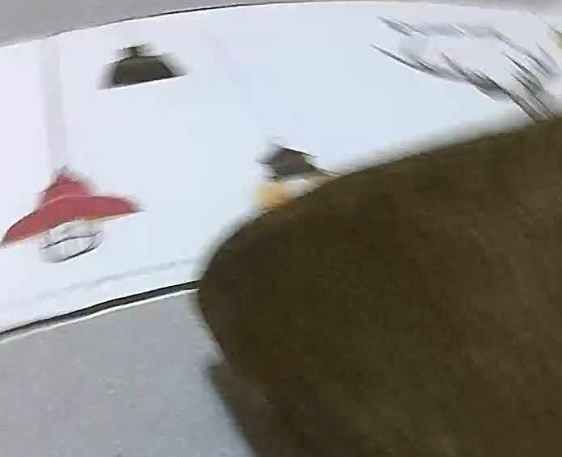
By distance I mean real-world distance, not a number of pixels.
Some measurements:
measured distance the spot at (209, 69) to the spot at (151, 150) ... 10.5 centimeters
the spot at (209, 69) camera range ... 43.2 centimeters
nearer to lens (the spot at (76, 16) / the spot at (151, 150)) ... the spot at (151, 150)
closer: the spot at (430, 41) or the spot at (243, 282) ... the spot at (243, 282)
